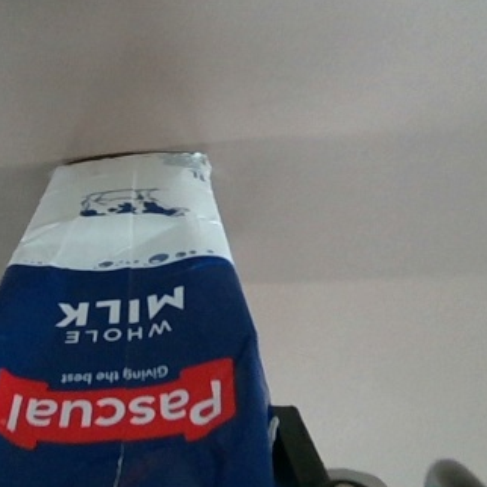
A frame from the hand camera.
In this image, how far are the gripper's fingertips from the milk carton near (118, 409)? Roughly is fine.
48 mm
